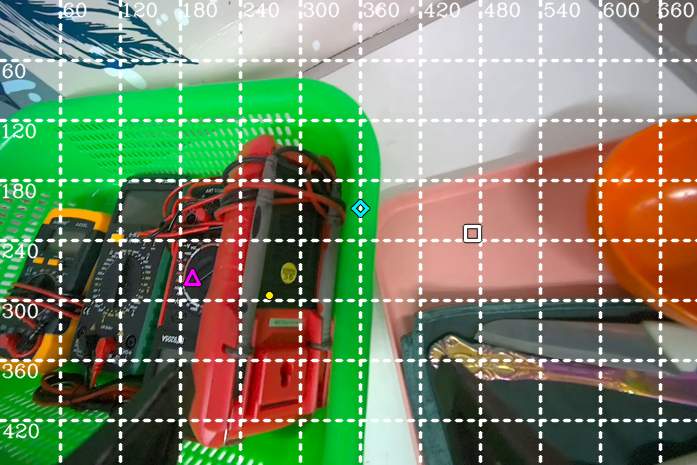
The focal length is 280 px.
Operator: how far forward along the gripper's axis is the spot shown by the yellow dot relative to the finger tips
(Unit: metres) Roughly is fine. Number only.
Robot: 0.06
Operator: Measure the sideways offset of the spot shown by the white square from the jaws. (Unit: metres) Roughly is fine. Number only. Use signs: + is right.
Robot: 0.12
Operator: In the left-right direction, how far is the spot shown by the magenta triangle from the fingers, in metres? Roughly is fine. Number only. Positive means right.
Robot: -0.10
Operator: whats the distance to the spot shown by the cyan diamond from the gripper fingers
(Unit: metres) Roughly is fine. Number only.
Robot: 0.08
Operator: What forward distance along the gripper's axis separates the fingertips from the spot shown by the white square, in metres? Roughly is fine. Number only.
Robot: 0.13
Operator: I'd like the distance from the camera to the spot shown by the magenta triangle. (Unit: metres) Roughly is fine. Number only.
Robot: 0.23
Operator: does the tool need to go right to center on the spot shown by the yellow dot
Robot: No.
